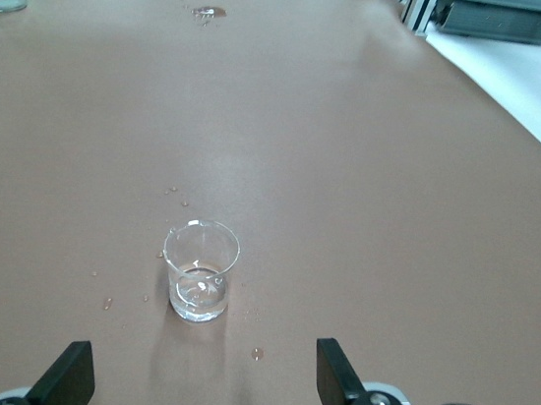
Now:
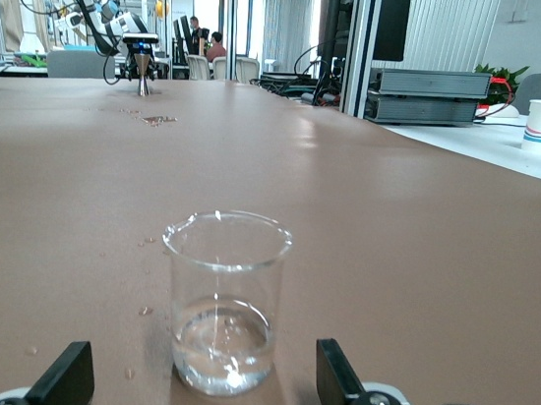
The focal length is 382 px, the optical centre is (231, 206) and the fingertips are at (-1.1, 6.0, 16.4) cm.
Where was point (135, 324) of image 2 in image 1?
[153, 264]
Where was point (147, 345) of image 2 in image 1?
[158, 280]
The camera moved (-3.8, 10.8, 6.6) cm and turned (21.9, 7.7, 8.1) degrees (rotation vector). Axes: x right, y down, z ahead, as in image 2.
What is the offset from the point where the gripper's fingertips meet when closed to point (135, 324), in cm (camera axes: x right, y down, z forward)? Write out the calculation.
Match in image 1: (153, 264)
Lens distortion: small
Corrected for the turn = (153, 264) rotated by (-21.9, -7.7, -8.1) degrees = (103, 455)
Shift in y = 455 - 324 = 131 px
Pixels from centre = 455 - 206 = 249 px
Depth = (focal length * move down - pixels from centre * move ahead) / shift = (382 * 10.8 - 249 * 6.6) / 131 = (4125.6 - 1643.4) / 131 = 2482.2 / 131 = 18.9 cm
Right of the camera = (x - centre x) * depth / focal length = (135 - 231) * 18.9 / 382 = -4.7 cm
Down from the camera = (y - centre y) * depth / focal length = (324 - 206) * 18.9 / 382 = 5.8 cm
Offset = (right, down, depth) - fingertips = (-4.7, 5.8, 18.9) - (-1.1, 6.0, 16.4) = (-3.6, -0.2, 2.5) cm
If I closed now, would that point be between the fingertips? no
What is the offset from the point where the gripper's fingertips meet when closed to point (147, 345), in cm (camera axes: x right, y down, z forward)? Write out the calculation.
Match in image 1: (158, 280)
Lens distortion: small
Corrected for the turn = (158, 280) rotated by (-21.9, -7.7, -8.1) degrees = (110, 476)
Shift in y = 476 - 345 = 131 px
Pixels from centre = 476 - 206 = 270 px
Depth = (focal length * move down - pixels from centre * move ahead) / shift = (382 * 10.8 - 270 * 6.6) / 131 = (4125.6 - 1782) / 131 = 2343.6 / 131 = 17.9 cm
Right of the camera = (x - centre x) * depth / focal length = (147 - 231) * 17.9 / 382 = -3.9 cm
Down from the camera = (y - centre y) * depth / focal length = (345 - 206) * 17.9 / 382 = 6.5 cm
Offset = (right, down, depth) - fingertips = (-3.9, 6.5, 17.9) - (-1.1, 6.0, 16.4) = (-2.8, 0.5, 1.5) cm
If I closed now, would that point be between the fingertips? maybe
